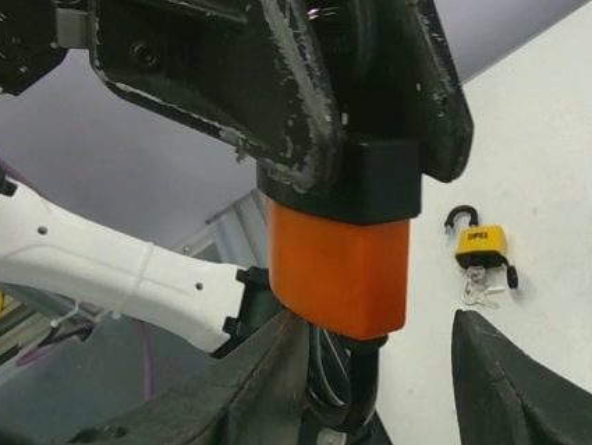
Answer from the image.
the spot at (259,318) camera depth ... 507 mm
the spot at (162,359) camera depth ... 737 mm
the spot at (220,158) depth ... 782 mm
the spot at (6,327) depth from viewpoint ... 907 mm
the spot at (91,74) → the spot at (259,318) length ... 332 mm
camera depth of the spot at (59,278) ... 469 mm
